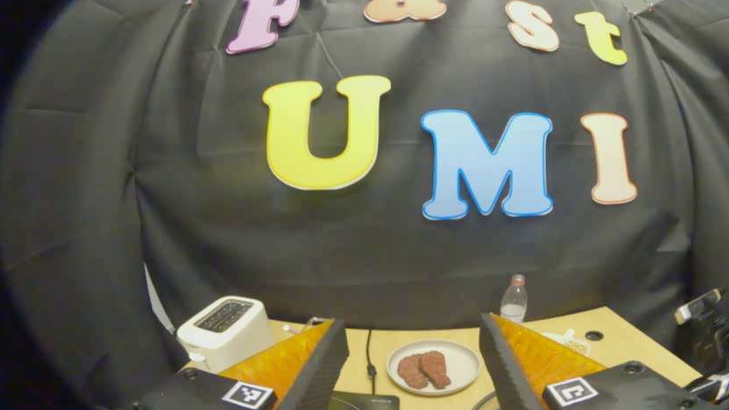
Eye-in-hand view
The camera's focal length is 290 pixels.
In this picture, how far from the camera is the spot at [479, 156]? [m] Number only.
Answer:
0.664
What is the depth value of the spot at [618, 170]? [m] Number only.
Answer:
0.612
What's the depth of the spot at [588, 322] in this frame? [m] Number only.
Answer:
0.559
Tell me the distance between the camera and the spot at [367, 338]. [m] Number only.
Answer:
0.704
